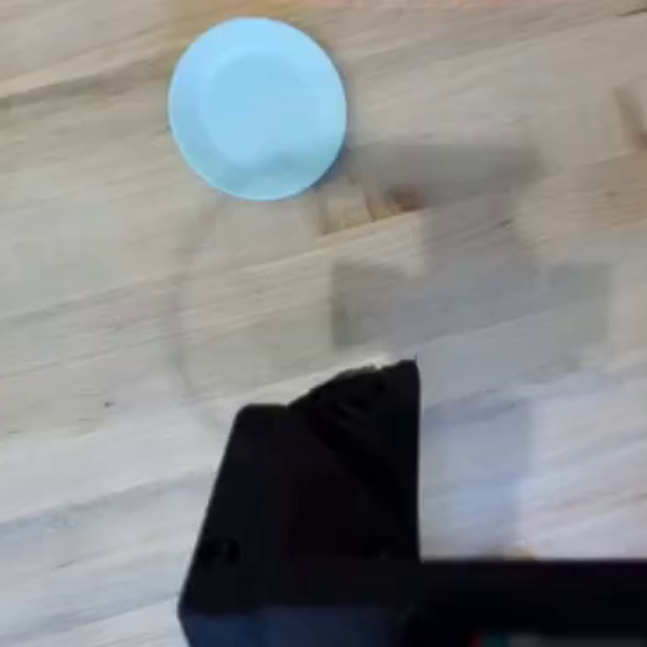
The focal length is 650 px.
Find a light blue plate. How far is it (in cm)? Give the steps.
Location: (257, 106)
Endpoints: (168, 109), (347, 109)
Size in the image = 347 - 168 = 179 px
True size: about 11.6 cm
Distance from the camera = focal length * true size / size in the image = 650 * 11.6 / 179 = 42.1 cm
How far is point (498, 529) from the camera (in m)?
0.49
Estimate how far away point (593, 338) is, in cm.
47.5
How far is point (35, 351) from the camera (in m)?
0.45
